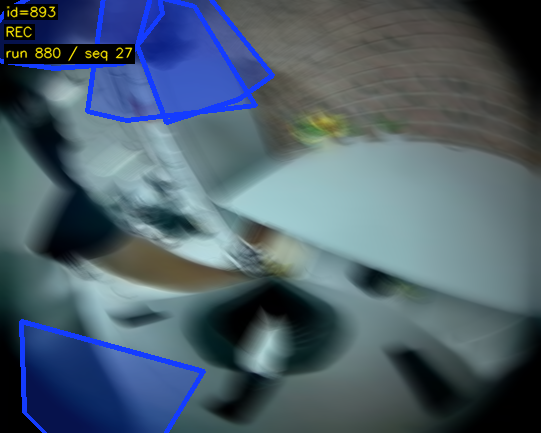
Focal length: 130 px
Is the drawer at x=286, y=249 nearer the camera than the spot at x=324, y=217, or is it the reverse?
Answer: It looks like the spot at x=324, y=217 is nearer.
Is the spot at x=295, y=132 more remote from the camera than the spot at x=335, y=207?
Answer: yes
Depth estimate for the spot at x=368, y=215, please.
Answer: The camera is 16.4 centimeters from the spot at x=368, y=215.
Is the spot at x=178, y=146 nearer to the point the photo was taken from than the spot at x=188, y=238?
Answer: yes
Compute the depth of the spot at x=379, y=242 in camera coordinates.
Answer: About 12.6 centimeters from the camera.
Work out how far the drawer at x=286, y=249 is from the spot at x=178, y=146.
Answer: Around 63.2 centimeters.
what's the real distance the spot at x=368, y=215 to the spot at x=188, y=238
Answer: Roughly 254.7 centimeters.
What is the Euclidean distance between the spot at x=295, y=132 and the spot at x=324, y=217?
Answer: Approximately 69.0 centimeters.
